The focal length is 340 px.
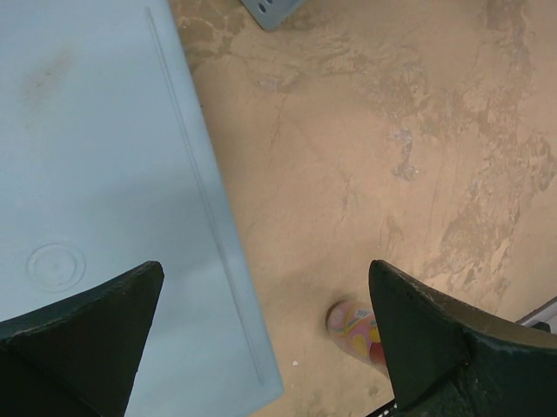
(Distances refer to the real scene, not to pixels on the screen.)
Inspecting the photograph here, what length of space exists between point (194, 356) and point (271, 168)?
166 millimetres

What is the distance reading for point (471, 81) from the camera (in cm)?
40.0

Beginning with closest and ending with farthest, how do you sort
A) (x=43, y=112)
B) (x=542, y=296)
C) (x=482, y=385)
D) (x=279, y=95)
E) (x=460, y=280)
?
(x=482, y=385)
(x=43, y=112)
(x=279, y=95)
(x=460, y=280)
(x=542, y=296)

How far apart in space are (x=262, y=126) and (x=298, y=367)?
0.230 meters

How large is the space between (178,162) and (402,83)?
0.893ft

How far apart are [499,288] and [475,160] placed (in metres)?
0.176

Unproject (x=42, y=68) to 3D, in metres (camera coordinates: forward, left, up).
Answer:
(0.162, 0.117, 0.070)

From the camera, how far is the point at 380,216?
35.5cm

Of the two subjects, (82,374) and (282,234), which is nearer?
(82,374)

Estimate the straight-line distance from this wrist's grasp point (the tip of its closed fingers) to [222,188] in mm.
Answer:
72

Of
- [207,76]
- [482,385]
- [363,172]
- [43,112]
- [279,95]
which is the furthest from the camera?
[363,172]

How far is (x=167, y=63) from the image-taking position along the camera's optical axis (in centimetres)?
18.4

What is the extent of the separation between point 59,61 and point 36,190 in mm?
65

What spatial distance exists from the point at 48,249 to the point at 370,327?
23.7 cm

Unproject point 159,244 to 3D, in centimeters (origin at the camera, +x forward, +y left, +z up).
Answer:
(19.1, 6.9, -1.9)

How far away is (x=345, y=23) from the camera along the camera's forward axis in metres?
0.325

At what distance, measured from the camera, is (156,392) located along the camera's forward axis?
0.636ft

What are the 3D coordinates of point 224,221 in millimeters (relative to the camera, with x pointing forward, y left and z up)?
(204, 35, -6)

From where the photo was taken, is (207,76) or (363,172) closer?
(207,76)

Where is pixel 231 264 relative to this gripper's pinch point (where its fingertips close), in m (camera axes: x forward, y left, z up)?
(0.059, 0.023, -0.008)

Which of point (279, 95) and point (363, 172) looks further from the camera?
point (363, 172)

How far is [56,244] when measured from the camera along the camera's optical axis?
0.171 m

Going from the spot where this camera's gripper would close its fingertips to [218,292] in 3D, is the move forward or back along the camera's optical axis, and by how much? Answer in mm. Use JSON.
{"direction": "forward", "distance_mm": 57}

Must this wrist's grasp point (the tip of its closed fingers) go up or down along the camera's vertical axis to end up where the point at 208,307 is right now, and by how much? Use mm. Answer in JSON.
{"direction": "down", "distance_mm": 33}

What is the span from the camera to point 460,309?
0.291 ft

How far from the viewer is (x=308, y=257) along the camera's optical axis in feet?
1.059

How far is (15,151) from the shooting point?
161 mm
